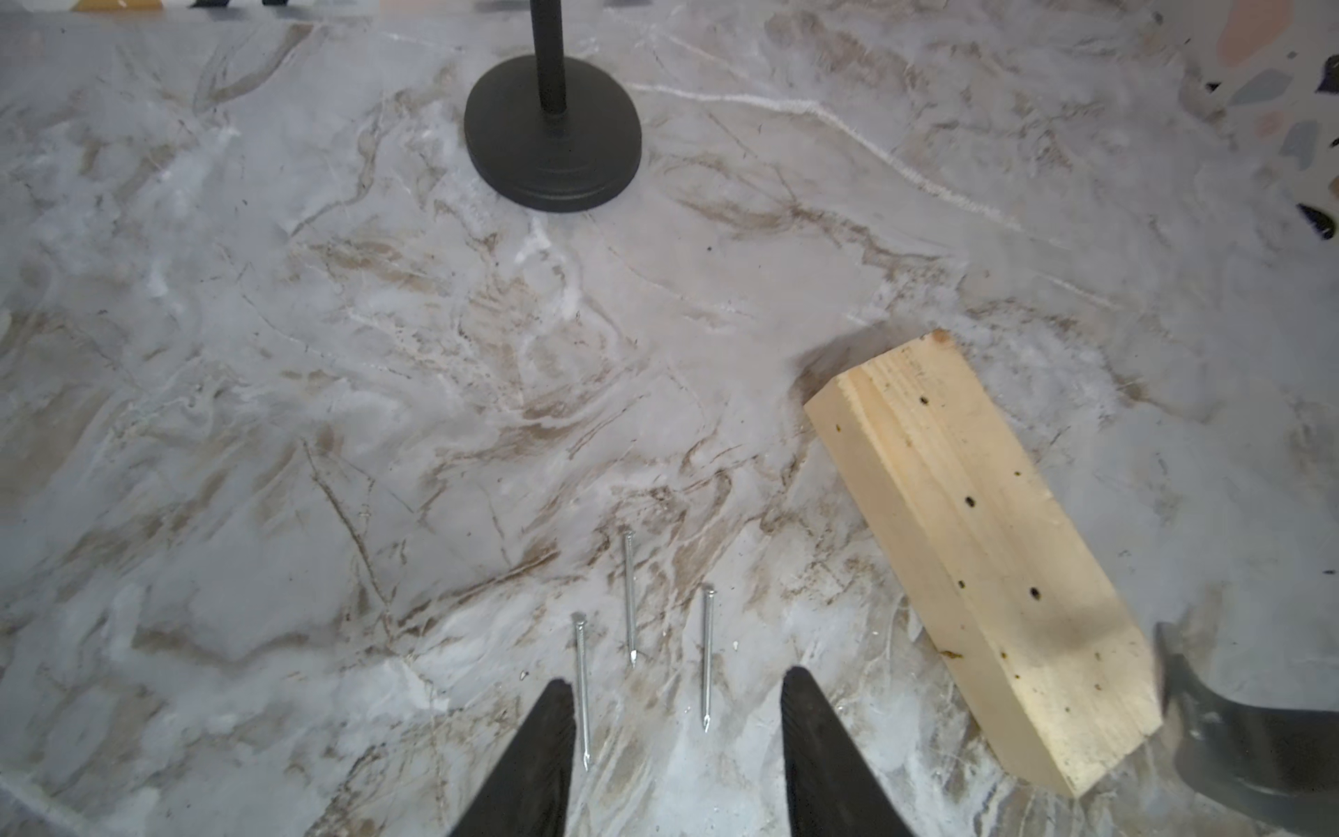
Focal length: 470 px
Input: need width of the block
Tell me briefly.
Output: Approximately 8.6 cm.
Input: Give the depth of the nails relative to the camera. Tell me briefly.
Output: 23.1 cm from the camera.
